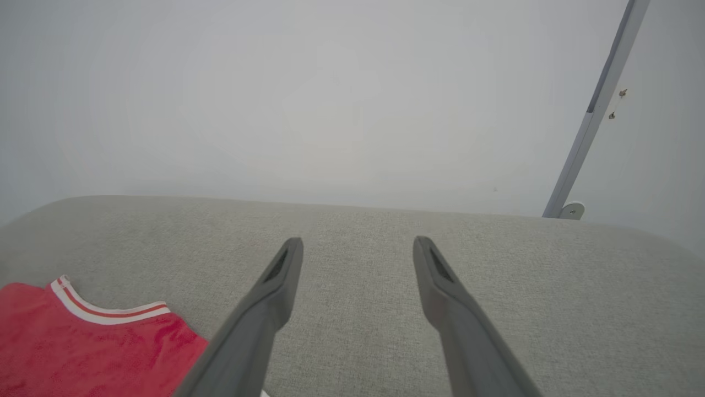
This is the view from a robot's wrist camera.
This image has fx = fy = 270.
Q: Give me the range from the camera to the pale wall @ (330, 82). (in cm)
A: About 45.4 centimetres.
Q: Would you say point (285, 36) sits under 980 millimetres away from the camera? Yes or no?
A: yes
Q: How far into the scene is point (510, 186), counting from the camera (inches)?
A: About 20.1 inches from the camera.
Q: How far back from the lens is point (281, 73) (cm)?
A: Estimated at 45.5 centimetres.
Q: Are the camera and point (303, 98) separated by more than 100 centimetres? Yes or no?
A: no
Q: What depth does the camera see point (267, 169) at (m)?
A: I'd say 0.563 metres.
